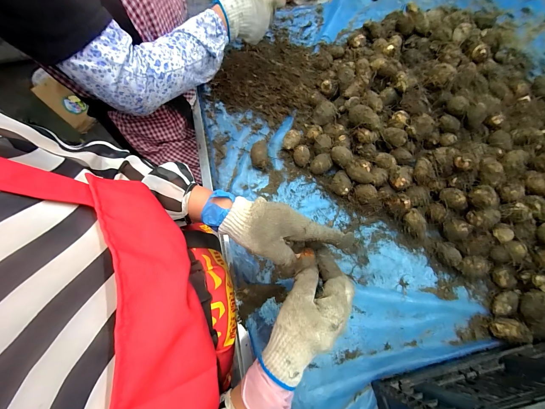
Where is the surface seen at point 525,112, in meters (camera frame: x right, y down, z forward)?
(0.547, -0.199, 0.533)

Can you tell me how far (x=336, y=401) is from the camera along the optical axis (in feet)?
1.300

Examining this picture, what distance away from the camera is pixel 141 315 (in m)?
0.187

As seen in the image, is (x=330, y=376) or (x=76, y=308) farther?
(x=330, y=376)

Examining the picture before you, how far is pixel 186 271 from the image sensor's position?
0.811 feet

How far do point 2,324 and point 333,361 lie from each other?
1.427ft

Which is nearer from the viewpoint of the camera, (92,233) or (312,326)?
(92,233)

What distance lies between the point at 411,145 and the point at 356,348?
416 mm

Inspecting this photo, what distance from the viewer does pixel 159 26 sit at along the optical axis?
0.427 meters

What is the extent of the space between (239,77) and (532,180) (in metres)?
0.641

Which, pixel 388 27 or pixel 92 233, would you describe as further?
pixel 388 27

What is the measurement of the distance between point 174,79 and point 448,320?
0.633 m

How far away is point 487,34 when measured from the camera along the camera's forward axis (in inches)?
24.26

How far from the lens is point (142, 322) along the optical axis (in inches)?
7.29

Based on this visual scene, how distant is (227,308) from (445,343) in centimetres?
37.8

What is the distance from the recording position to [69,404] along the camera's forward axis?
5.68 inches

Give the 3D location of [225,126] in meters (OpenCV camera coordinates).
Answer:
(-0.111, -0.184, 0.584)

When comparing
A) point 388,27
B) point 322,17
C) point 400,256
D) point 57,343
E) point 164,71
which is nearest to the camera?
point 57,343

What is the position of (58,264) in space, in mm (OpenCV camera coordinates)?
(-148, 42, 170)

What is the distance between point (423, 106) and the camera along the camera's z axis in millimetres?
495

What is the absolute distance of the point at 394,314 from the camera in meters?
0.449

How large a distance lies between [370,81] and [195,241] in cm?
49.7

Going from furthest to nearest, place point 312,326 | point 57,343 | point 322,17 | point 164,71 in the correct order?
point 322,17 → point 164,71 → point 312,326 → point 57,343
